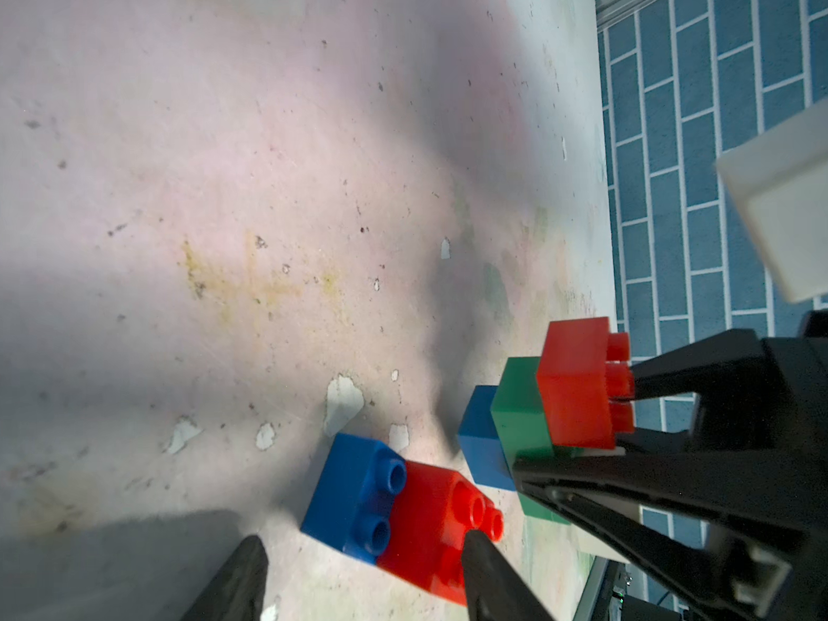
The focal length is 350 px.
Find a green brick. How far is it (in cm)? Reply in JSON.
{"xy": [518, 415], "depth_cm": 13.4}
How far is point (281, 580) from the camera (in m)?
0.10
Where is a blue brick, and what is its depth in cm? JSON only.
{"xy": [361, 481], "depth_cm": 10.2}
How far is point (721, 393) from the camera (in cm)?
12.9
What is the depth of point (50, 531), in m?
0.07
